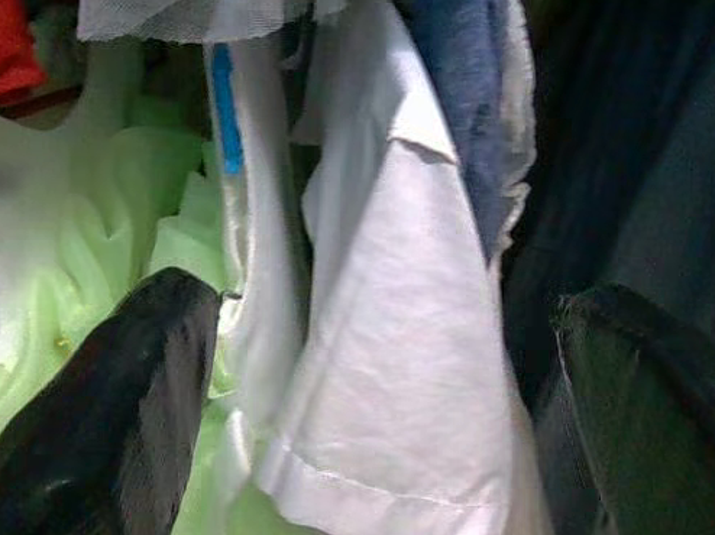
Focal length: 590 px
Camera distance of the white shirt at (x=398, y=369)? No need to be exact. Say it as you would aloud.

Nineteen centimetres

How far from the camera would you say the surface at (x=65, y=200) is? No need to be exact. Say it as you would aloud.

Twenty-nine centimetres

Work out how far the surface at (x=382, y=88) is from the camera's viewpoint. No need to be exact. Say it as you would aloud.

Eighteen centimetres

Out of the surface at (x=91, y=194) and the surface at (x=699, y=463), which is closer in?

The surface at (x=699, y=463)

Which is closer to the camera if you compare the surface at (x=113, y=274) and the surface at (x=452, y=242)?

The surface at (x=452, y=242)

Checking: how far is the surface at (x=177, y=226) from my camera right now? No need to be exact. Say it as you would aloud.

Thirty-one centimetres

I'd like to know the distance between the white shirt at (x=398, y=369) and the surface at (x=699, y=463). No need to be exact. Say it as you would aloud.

Thirteen centimetres

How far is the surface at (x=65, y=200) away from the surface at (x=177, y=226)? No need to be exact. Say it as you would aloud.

Six centimetres

